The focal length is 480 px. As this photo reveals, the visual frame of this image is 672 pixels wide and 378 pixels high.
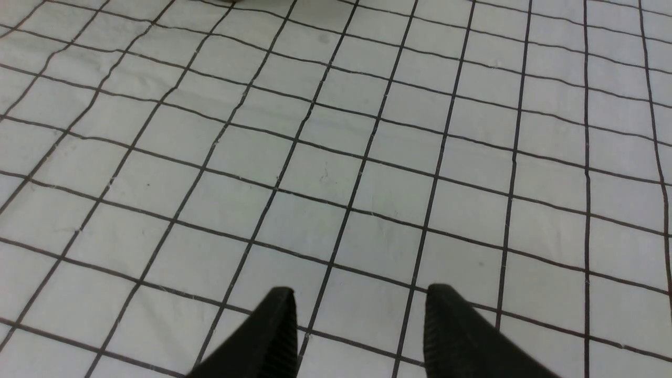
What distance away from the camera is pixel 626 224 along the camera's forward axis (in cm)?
30.6

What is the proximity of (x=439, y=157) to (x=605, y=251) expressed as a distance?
0.386 ft

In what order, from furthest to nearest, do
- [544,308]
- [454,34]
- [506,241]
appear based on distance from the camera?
[454,34]
[506,241]
[544,308]

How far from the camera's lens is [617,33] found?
0.414 meters

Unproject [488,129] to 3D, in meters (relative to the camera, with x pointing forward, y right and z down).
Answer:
(0.344, 0.102, -0.049)

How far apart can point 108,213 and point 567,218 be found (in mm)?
283

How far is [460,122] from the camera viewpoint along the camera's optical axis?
13.61 inches

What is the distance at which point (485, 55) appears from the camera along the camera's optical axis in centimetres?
38.7

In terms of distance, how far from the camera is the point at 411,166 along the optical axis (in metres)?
0.321

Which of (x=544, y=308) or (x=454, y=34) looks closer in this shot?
(x=544, y=308)

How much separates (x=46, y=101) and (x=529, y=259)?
1.100 ft

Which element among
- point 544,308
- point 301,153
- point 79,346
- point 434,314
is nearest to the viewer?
point 434,314

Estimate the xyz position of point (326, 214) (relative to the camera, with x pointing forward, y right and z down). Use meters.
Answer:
(0.296, -0.012, 0.011)

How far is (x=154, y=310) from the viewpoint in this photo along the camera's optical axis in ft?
0.841

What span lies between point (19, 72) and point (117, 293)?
0.196m

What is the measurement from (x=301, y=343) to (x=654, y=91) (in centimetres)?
33.5

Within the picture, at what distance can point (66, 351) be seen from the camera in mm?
242

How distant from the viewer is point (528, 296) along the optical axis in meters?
0.275

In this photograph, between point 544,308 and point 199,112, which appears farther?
point 199,112

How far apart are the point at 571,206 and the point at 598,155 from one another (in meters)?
0.054

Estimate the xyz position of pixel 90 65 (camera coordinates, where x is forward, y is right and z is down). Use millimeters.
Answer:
(349, -186, -96)

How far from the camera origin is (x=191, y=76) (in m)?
0.351
